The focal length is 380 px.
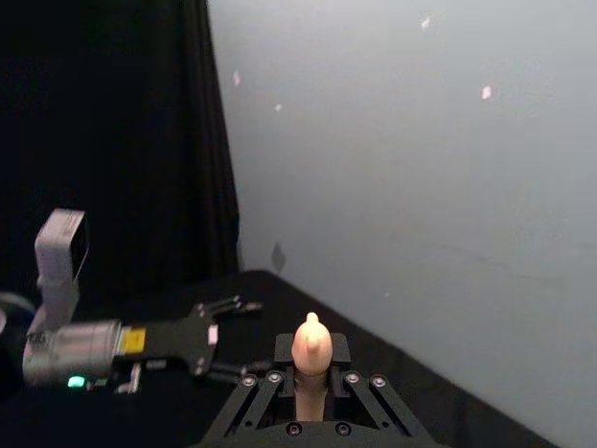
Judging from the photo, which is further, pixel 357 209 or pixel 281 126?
pixel 281 126

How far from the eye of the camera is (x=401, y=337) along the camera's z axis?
0.56 m

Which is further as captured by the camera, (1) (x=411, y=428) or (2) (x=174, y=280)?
(2) (x=174, y=280)

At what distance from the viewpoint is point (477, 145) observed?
409 millimetres

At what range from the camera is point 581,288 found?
1.154ft

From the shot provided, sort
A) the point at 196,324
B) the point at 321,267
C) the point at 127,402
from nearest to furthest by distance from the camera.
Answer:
the point at 196,324, the point at 127,402, the point at 321,267

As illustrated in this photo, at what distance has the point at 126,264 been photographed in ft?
3.10

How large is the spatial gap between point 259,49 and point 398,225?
0.47 m

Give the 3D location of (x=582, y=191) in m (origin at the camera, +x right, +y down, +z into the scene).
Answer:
(0.252, -0.029, 0.336)

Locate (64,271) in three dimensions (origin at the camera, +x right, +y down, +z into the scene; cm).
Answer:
(-17.5, 3.5, 27.8)

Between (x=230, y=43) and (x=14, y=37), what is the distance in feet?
1.43

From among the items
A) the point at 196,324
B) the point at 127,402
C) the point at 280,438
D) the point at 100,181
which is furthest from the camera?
the point at 100,181

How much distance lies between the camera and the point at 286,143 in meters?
0.73

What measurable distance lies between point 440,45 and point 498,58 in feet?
0.24

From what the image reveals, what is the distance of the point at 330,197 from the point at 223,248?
1.503 feet

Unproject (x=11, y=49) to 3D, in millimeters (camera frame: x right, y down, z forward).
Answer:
(-589, -358, 760)

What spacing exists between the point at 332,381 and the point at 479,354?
0.39 metres

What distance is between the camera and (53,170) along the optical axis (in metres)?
0.83

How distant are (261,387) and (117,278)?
0.93 metres

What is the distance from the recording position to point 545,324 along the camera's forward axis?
0.39 m

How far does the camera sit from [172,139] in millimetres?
941

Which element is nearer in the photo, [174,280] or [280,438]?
[280,438]

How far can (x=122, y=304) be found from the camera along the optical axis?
0.78m
